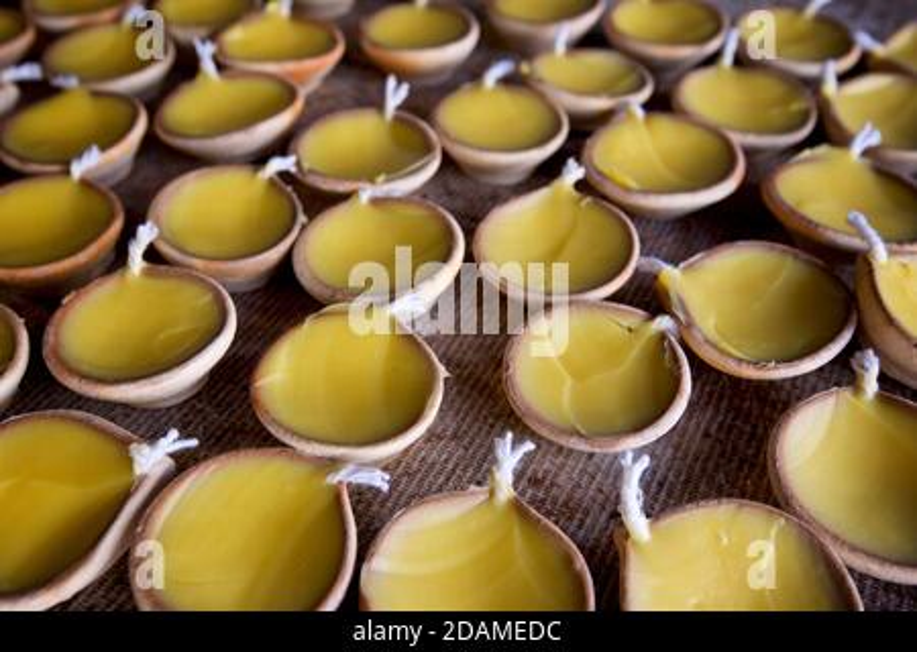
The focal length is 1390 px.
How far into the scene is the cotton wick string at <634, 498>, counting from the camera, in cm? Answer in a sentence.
Its depth is about 38.9 centimeters.
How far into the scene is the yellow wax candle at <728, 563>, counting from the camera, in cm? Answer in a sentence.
Its depth is about 38.4 centimeters.
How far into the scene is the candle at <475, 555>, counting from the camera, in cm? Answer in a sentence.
Its depth is about 38.9 centimeters.
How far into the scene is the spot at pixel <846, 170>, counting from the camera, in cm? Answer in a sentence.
Its depth is about 50.1 centimeters.
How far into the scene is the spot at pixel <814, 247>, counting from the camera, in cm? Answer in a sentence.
Its depth is about 48.3 centimeters.
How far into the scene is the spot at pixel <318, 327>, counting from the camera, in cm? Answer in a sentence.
Its depth is about 43.8 centimeters.
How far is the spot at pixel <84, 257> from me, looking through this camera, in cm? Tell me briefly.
46.5 centimeters from the camera.
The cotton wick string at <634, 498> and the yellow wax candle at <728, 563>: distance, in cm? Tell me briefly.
3.1 centimeters
